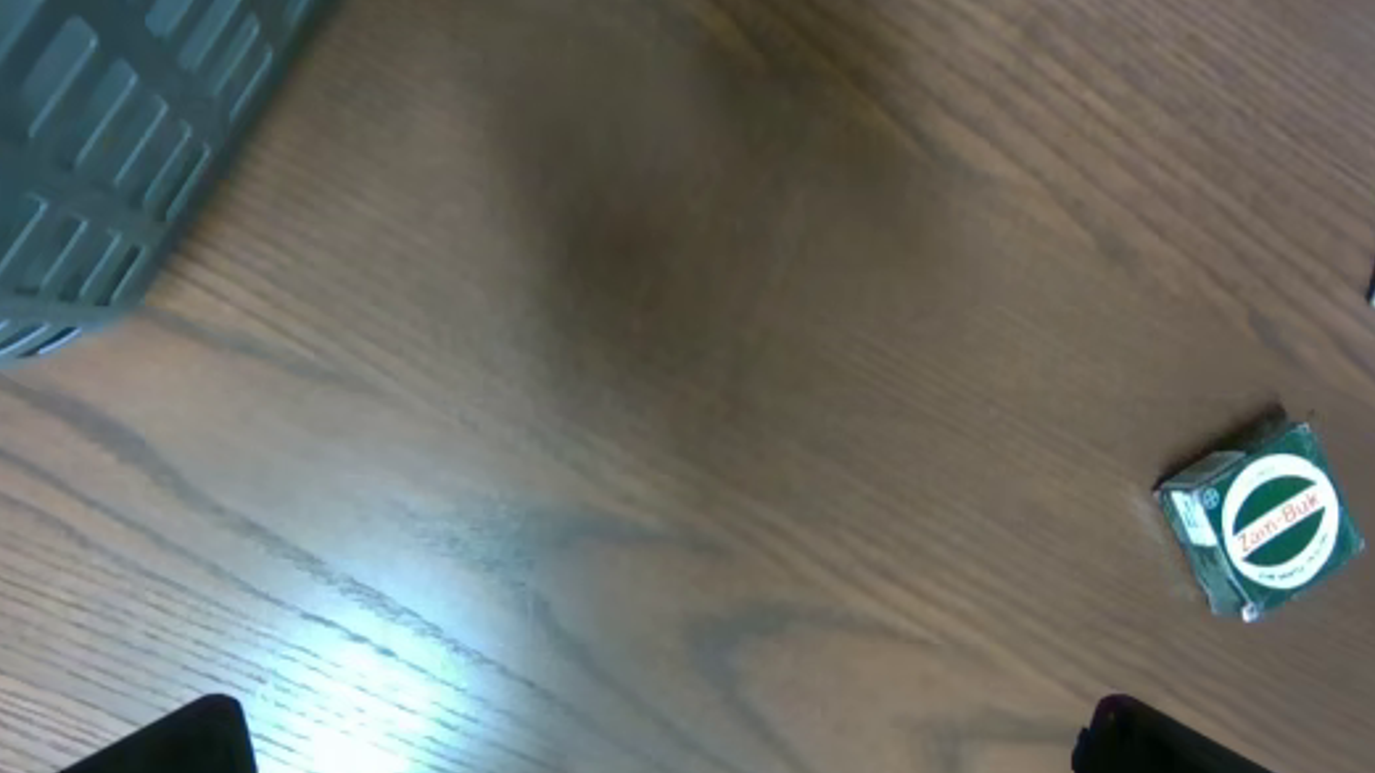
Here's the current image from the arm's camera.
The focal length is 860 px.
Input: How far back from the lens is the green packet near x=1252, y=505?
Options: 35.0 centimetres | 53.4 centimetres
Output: 35.0 centimetres
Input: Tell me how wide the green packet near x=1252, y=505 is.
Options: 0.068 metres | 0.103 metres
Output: 0.068 metres
